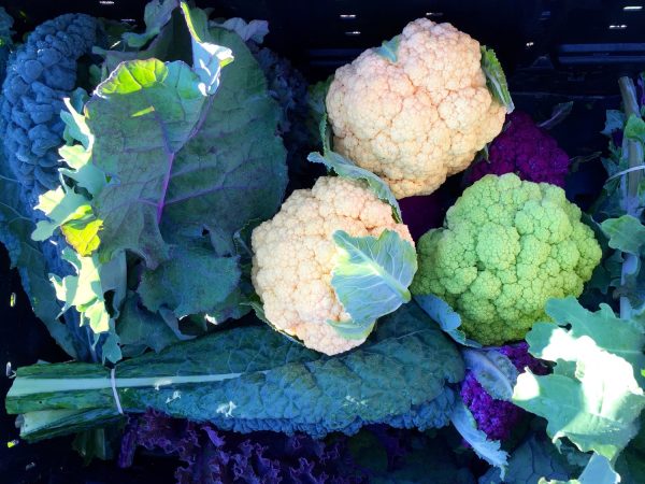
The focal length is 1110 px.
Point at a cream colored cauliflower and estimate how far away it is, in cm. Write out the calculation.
Location: (415, 109)
Edges: (342, 154), (479, 63)
Size in the image = √((479 − 342)² + (154 − 63)²) = 164 px
Physical size ≈ 13.7 cm
Distance from the camera = focal length × physical size / size in the image = 1110 × 13.7 / 164 = 92.7 cm
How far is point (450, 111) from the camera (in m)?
0.917
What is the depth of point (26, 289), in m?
0.992
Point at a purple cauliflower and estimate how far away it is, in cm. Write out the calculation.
Location: (524, 154)
Edges: (473, 165), (568, 156)
Size in the image = √((568 − 473)² + (165 − 156)²) = 95 px
Physical size ≈ 8.7 cm
Distance from the camera = focal length × physical size / size in the image = 1110 × 8.7 / 95 = 101.7 cm
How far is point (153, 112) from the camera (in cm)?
83.9
